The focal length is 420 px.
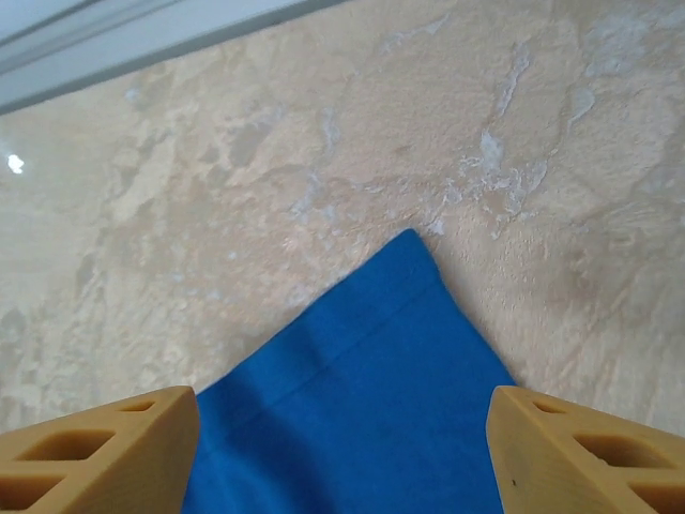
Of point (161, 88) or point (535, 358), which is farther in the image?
point (161, 88)

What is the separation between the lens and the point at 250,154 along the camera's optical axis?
0.164m

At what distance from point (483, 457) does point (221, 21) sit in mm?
189

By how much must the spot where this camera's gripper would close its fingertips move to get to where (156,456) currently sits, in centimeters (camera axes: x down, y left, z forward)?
(0.3, 3.4, -1.8)

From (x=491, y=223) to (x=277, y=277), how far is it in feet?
0.255

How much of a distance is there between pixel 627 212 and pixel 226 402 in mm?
149

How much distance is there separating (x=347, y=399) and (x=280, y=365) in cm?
2.8

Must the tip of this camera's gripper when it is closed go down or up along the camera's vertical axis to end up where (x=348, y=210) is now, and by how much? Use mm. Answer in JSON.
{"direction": "up", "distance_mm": 49}

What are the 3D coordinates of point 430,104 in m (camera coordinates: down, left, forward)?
(-0.047, -0.029, 0.132)

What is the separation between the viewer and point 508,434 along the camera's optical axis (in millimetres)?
83

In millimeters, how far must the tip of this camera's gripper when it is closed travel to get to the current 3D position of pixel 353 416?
50

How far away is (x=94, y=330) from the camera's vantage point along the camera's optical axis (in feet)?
0.673

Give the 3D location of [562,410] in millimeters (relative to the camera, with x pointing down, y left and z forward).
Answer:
(29, -42, 79)

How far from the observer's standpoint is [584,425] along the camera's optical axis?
0.072m

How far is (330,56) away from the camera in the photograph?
14.9 cm

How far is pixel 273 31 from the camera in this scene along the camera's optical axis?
160 millimetres

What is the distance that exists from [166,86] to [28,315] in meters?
0.151

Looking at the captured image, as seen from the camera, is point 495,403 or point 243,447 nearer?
point 495,403

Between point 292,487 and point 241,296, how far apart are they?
0.072 metres

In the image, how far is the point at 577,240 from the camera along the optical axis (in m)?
0.113

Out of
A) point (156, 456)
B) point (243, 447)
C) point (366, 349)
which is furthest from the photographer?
point (243, 447)

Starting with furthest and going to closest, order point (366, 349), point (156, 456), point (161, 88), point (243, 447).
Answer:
point (161, 88), point (243, 447), point (366, 349), point (156, 456)

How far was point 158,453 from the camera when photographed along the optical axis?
0.251 feet

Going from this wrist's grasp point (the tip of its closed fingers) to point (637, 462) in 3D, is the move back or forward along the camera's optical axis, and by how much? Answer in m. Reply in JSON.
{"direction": "back", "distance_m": 0.026}

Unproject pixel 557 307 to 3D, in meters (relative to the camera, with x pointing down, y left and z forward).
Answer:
(0.015, -0.060, 0.115)

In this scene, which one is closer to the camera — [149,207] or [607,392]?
[607,392]

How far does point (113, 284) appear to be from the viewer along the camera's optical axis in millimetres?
199
